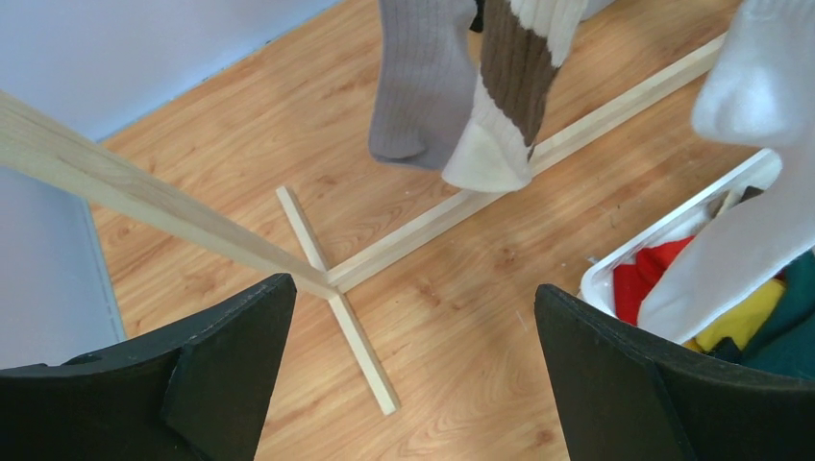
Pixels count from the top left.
1. How far is it, along the gripper's heading, from the fingertips to the brown-cream sock?
0.074 m.
